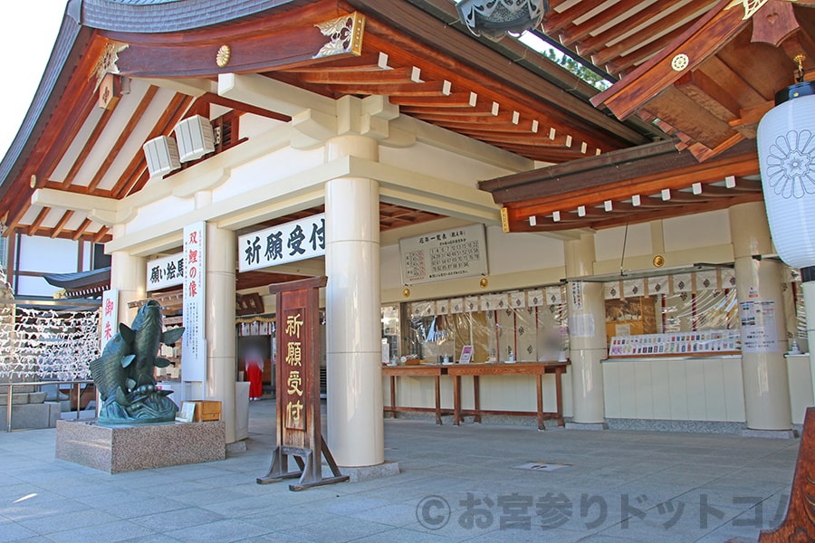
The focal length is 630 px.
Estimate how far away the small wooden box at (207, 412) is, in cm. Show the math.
Edges: (194, 410), (221, 410)
Real size ≈ 33.1 cm
Size in the image = 221 − 194 = 27 px
Distance = focal length × real size ÷ size in the image = 630 × 33.1 ÷ 27 = 772.3 cm
